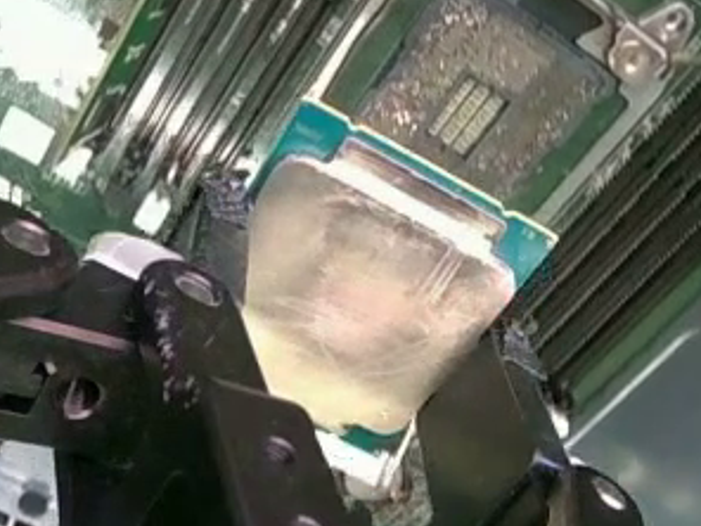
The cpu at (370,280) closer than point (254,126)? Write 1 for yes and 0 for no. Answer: 1
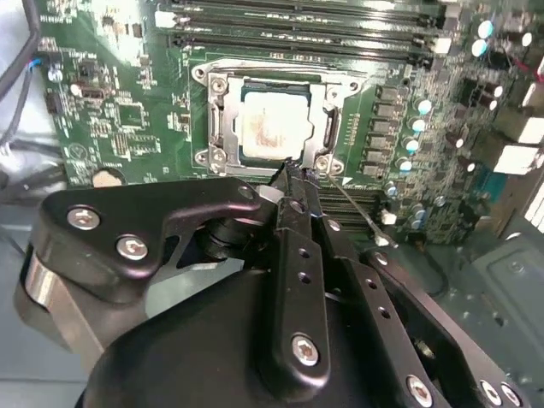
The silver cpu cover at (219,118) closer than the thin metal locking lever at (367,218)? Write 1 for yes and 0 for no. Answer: 1
